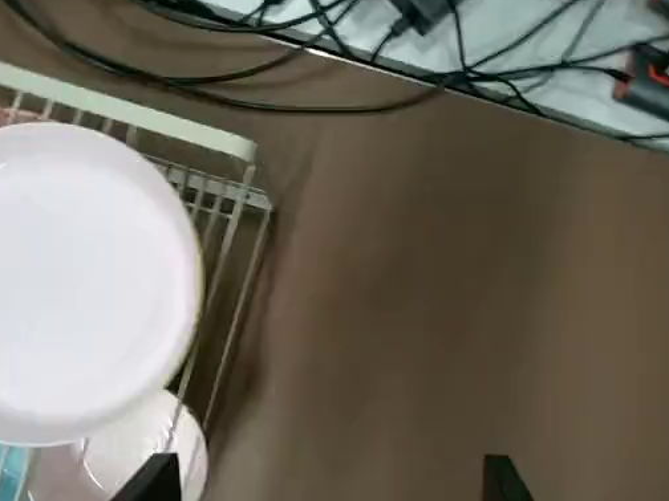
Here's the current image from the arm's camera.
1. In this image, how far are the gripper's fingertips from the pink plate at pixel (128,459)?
The fingertips are 29.6 centimeters from the pink plate at pixel (128,459).
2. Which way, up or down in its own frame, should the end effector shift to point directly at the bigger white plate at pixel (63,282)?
In the tool frame, the vertical direction toward the bigger white plate at pixel (63,282) is up.
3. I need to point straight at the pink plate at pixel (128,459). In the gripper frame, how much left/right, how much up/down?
The in-plane displacement from the gripper axis to the pink plate at pixel (128,459) amounts to 17.3 centimeters to the left and 10.2 centimeters down.
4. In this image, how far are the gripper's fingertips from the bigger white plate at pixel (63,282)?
The fingertips are 22.7 centimeters from the bigger white plate at pixel (63,282).
